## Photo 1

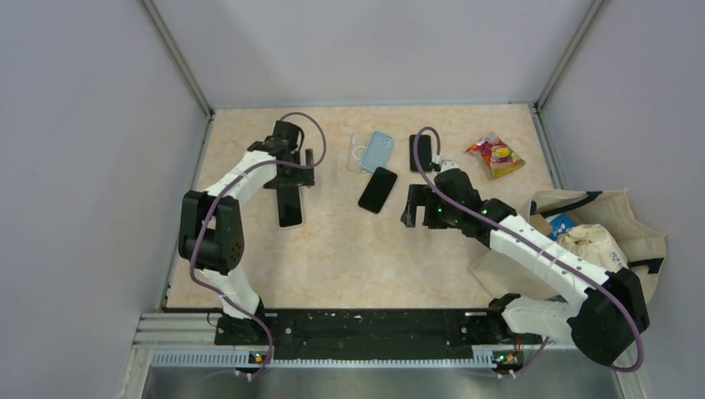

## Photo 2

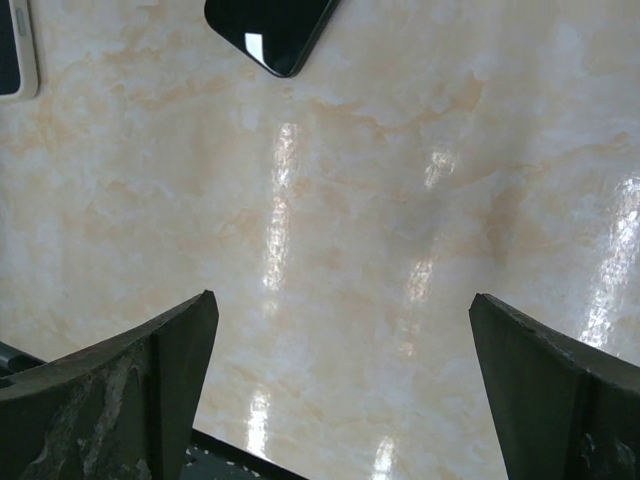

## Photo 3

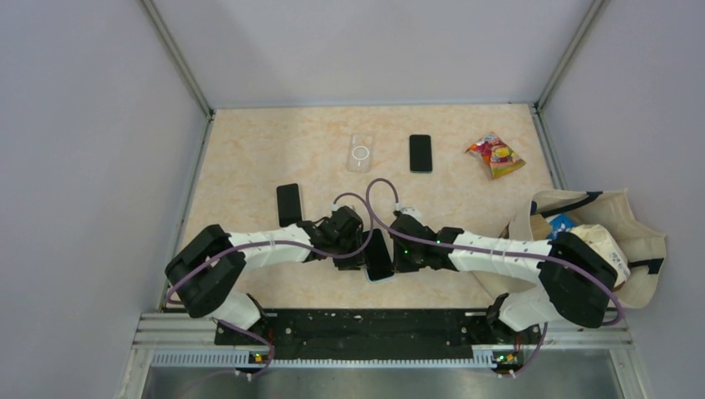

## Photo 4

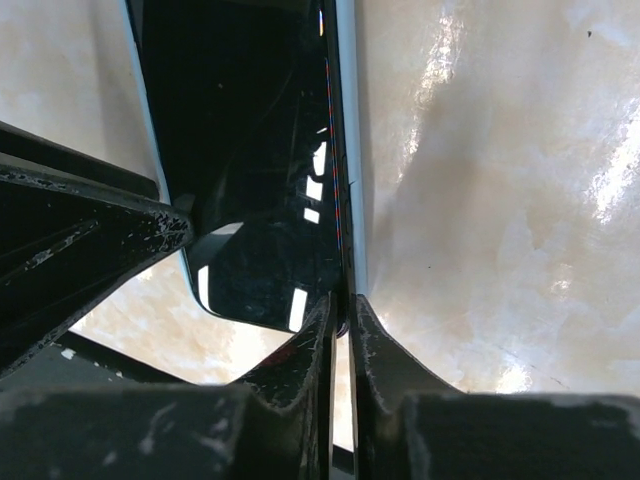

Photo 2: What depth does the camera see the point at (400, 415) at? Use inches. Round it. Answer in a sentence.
From where the picture was taken, the point at (400, 415) is about 11 inches away.
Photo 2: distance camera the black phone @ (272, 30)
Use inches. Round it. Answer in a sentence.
The black phone @ (272, 30) lies at roughly 10 inches from the camera.
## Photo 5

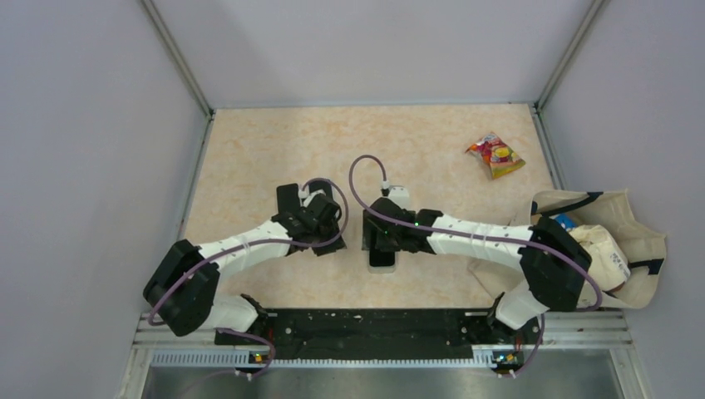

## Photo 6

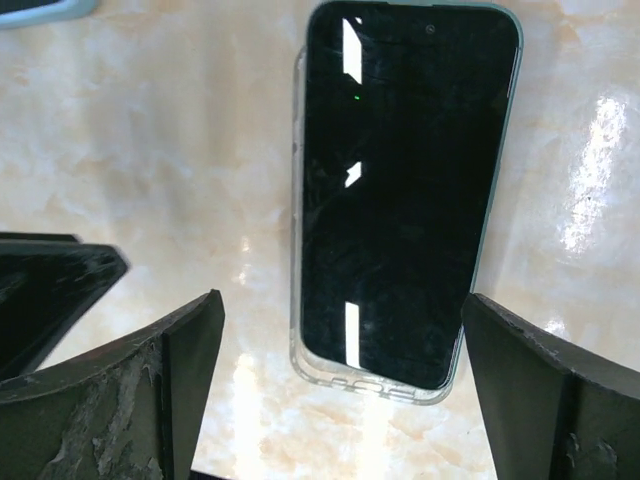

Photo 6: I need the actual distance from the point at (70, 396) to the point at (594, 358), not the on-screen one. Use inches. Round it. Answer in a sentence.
The estimated distance from the point at (594, 358) to the point at (70, 396) is 4 inches.
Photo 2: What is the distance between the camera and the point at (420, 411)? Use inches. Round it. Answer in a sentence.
The camera sees the point at (420, 411) at a depth of 11 inches.
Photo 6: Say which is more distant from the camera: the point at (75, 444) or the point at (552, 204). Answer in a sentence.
Depth comparison of the point at (75, 444) and the point at (552, 204): the farther is the point at (552, 204).
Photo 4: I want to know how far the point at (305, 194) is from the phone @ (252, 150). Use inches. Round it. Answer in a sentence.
Going straight from the point at (305, 194) to the phone @ (252, 150) covers 1 inch.
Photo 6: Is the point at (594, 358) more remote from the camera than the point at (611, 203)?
no
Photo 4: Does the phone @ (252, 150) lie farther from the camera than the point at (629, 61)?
yes
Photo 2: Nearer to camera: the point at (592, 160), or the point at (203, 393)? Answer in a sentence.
Out of the point at (592, 160) and the point at (203, 393), closest to the camera is the point at (592, 160).
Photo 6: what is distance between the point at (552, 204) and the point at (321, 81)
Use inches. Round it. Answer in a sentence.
Taking depth into account, the point at (552, 204) and the point at (321, 81) are 4 inches apart.
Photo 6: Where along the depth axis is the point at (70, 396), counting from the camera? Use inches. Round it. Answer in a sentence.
The point at (70, 396) has a depth from the camera of 3 inches.
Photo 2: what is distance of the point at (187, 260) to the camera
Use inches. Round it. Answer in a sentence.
The camera is separated from the point at (187, 260) by 13 inches.
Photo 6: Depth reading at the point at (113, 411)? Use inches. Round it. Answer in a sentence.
The photo places the point at (113, 411) at a depth of 3 inches.
